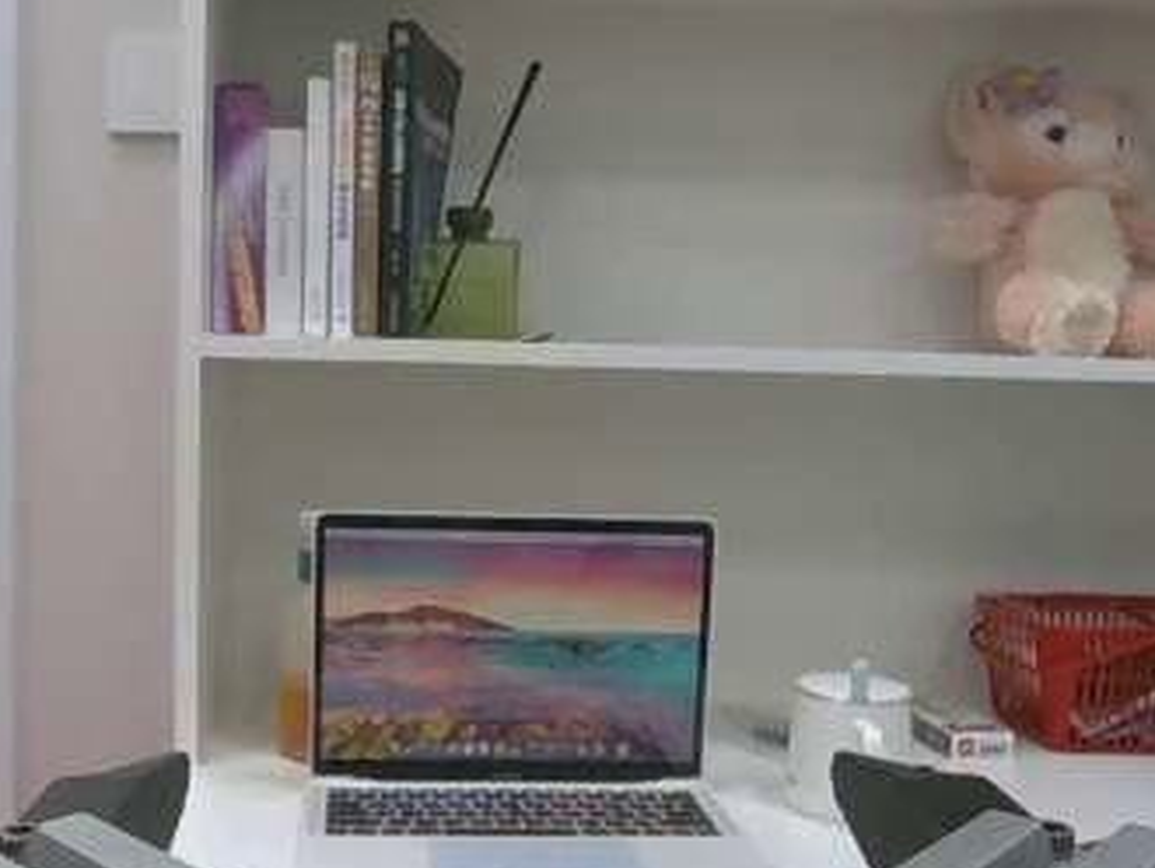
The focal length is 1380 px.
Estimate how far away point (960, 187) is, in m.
1.320
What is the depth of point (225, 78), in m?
1.194
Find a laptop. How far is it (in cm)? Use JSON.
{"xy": [509, 701], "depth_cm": 104.2}
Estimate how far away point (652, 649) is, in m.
1.045
